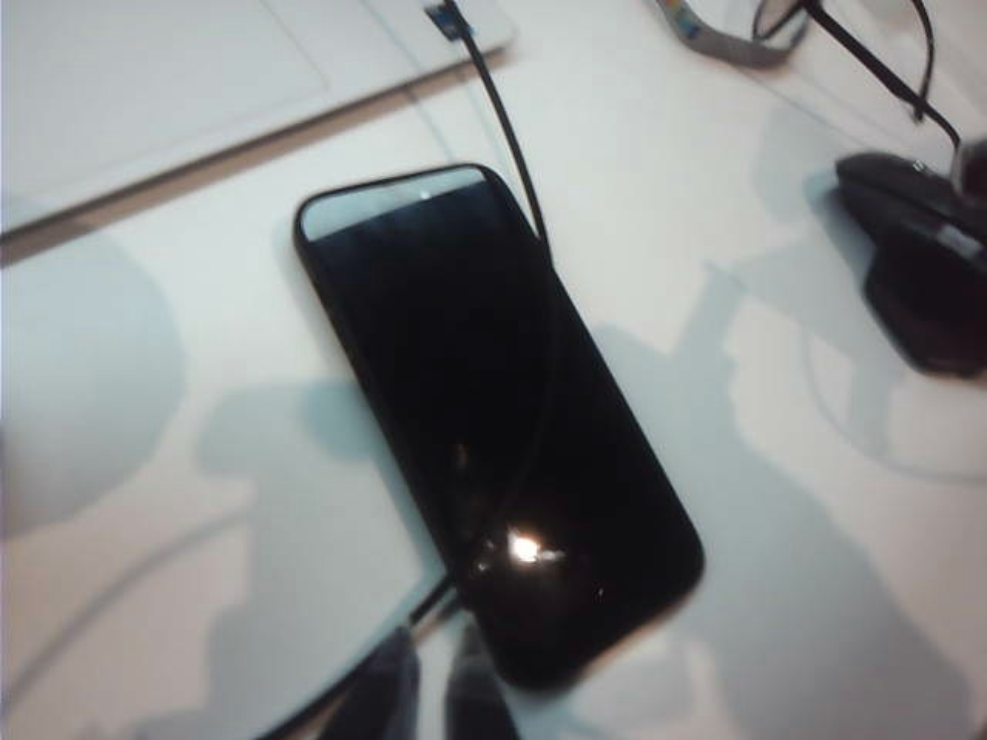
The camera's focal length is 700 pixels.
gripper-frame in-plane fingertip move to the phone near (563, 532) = Right by 3 cm / down by 7 cm
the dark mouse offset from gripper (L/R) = Right by 19 cm
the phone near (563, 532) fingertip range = 12 cm
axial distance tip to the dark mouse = 23 cm
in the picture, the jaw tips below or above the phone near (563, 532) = Below
